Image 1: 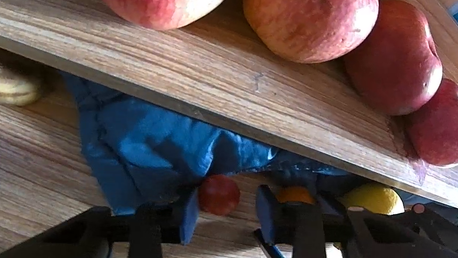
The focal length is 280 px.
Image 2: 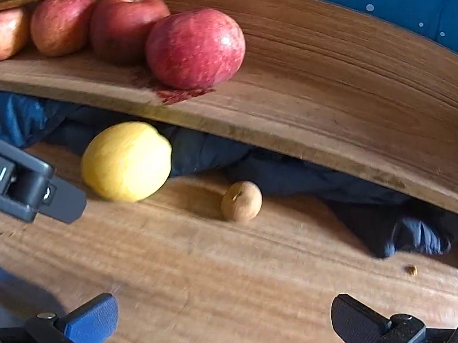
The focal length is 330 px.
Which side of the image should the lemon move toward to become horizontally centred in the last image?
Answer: right
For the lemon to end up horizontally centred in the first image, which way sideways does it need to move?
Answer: left
